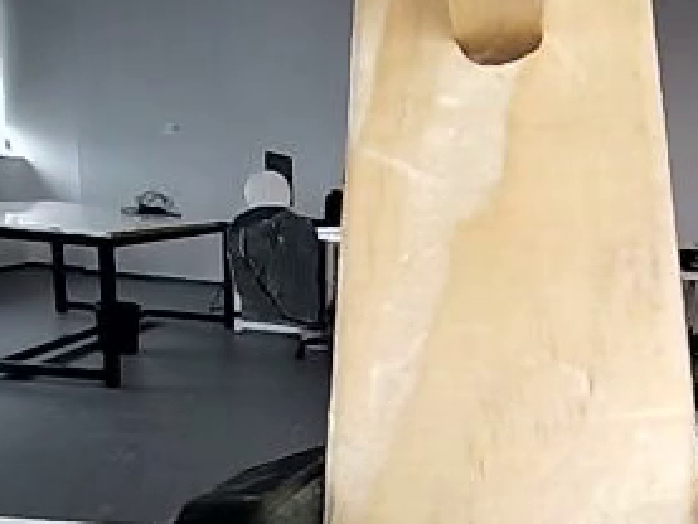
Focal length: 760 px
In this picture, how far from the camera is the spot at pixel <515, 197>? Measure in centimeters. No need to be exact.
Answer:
The camera is 9 cm from the spot at pixel <515, 197>.
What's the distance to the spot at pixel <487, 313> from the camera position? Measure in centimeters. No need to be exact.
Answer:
Roughly 8 cm.
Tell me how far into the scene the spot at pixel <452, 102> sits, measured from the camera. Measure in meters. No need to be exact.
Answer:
Close to 0.09 m.
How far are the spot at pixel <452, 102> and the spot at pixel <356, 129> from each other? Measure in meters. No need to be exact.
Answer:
roughly 0.01 m
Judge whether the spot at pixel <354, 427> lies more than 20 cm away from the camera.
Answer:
No
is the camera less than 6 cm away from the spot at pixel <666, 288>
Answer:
No
